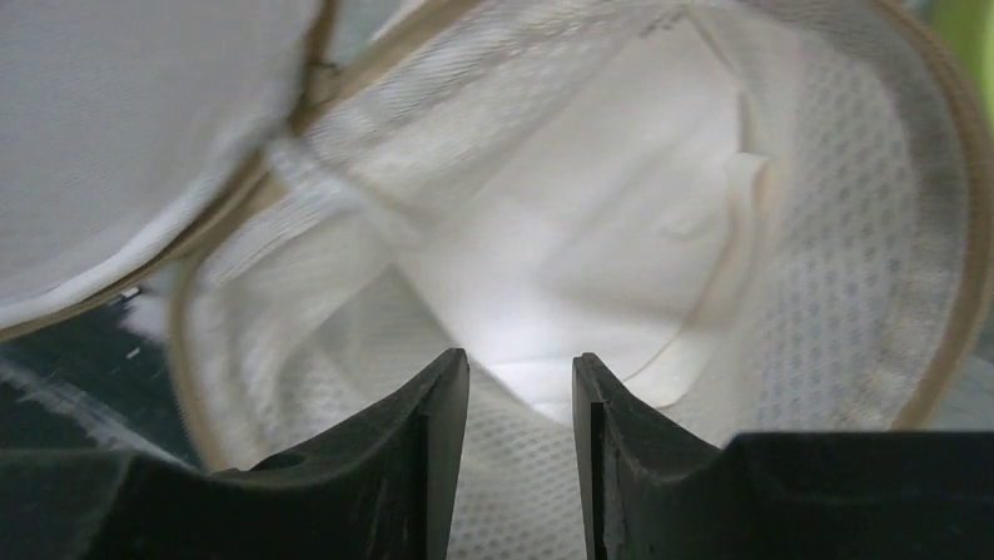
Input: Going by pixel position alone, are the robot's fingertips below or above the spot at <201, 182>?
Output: below
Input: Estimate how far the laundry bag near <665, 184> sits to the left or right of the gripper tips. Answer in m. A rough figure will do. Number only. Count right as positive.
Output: 0.05
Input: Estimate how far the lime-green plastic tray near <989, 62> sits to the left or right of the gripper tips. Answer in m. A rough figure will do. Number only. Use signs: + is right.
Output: 0.14
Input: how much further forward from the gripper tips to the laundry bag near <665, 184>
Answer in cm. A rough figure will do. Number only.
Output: 9
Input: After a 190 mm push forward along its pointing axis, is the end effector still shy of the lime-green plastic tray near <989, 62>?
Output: no
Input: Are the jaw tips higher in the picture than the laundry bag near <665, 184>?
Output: no
